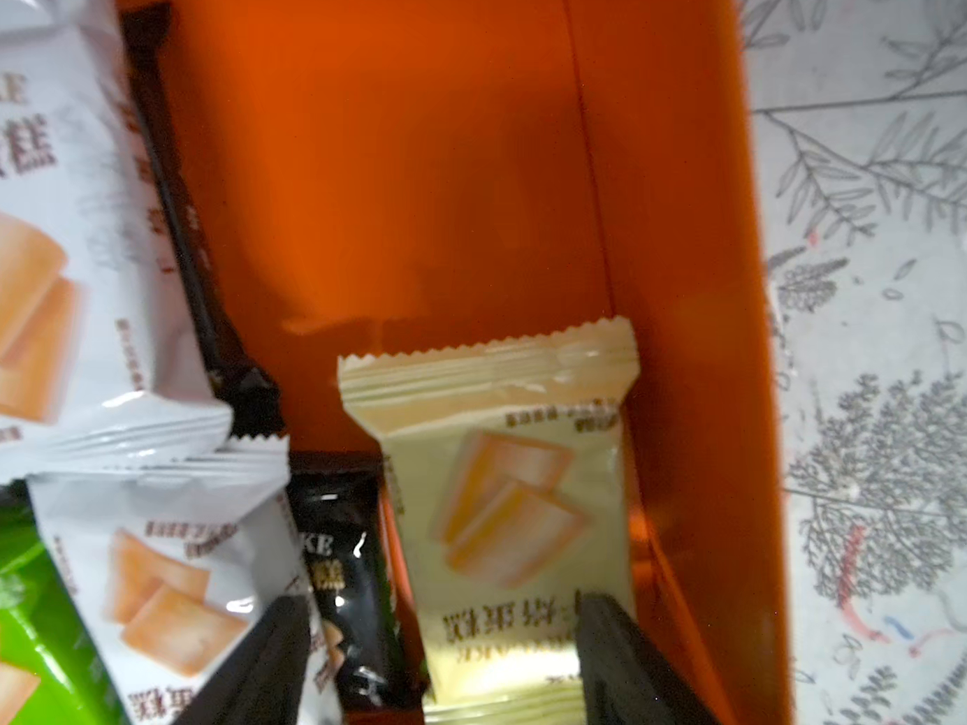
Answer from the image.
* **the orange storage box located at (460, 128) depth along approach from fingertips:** 5 centimetres
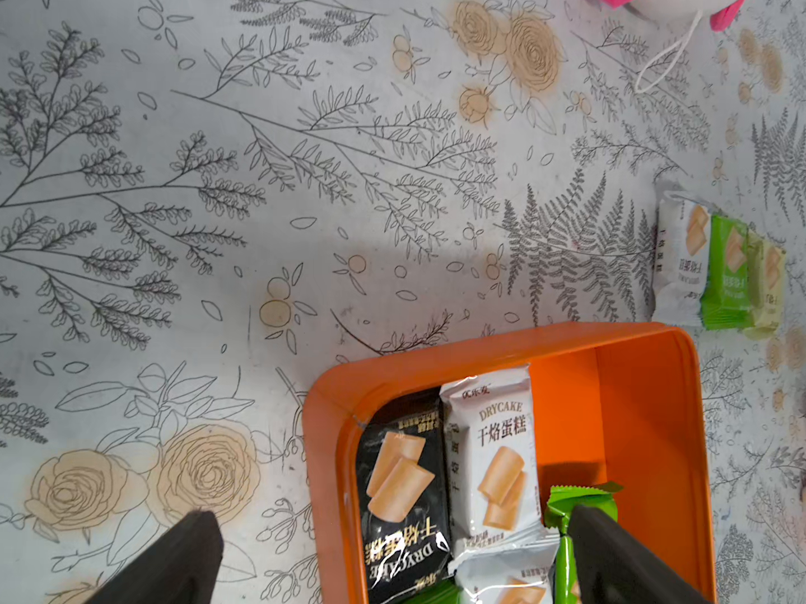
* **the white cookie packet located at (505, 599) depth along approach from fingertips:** 3 centimetres
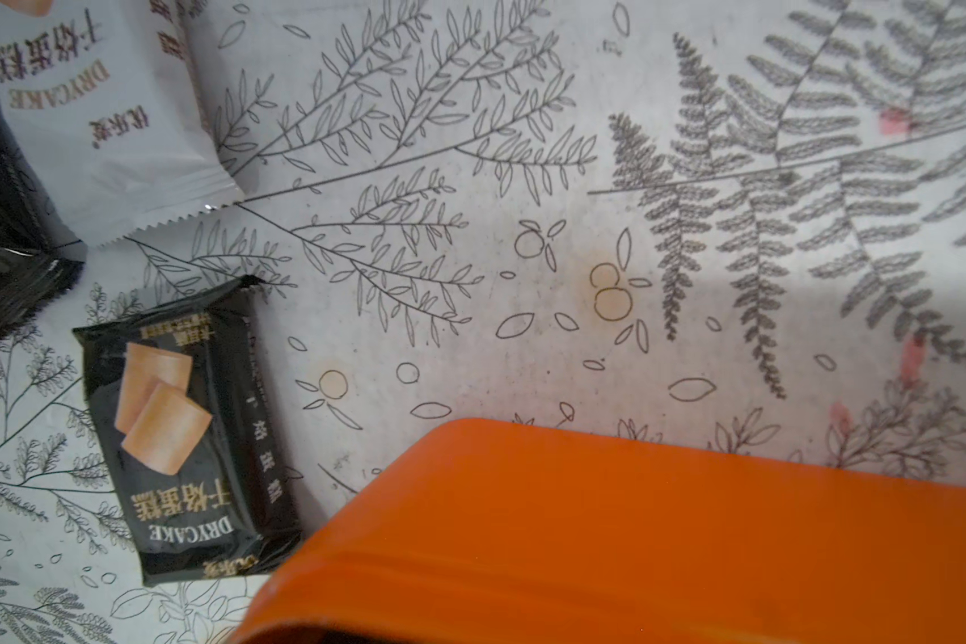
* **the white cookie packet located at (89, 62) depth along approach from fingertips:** 4 centimetres
